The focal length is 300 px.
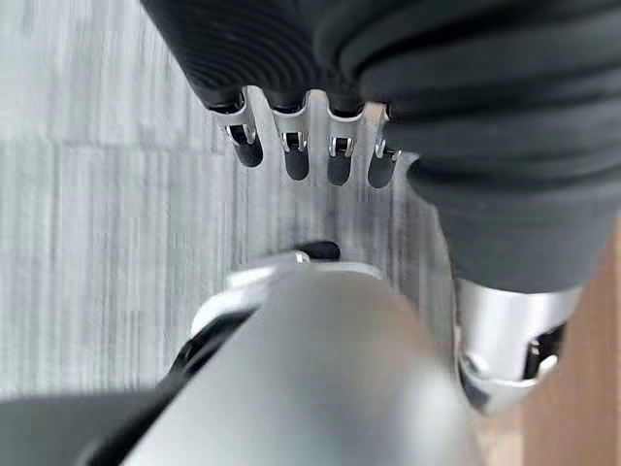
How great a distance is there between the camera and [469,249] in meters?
0.06

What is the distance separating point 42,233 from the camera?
645 mm

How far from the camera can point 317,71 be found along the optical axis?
0.219ft

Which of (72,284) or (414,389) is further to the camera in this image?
(72,284)

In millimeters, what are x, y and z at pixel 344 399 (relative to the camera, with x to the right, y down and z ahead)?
(9, 46, 94)

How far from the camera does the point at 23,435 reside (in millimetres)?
79

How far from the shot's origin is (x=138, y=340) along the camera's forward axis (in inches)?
25.57

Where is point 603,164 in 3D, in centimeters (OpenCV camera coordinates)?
(4.3, -1.3, 4.5)

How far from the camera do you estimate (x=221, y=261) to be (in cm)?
64.8

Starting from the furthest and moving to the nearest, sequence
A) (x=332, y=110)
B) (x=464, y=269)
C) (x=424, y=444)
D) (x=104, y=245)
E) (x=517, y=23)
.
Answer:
(x=104, y=245) > (x=332, y=110) > (x=424, y=444) > (x=464, y=269) > (x=517, y=23)

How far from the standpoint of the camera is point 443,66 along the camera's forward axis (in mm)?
46

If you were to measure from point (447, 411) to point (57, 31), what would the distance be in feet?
3.10

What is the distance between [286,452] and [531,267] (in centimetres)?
7.3

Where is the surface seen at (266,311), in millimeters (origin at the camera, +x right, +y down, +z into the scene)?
(-20, 25, 122)

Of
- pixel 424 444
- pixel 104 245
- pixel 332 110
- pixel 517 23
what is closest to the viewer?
pixel 517 23

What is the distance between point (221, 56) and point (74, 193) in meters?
0.76

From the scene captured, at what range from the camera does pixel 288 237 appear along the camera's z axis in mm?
648

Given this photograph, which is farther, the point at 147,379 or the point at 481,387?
the point at 147,379

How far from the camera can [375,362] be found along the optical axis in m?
0.11

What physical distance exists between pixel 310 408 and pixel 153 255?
2.150 ft

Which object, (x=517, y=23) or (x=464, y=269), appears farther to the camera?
(x=464, y=269)

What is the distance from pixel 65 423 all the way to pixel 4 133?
34.17 inches

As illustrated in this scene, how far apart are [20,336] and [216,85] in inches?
33.85
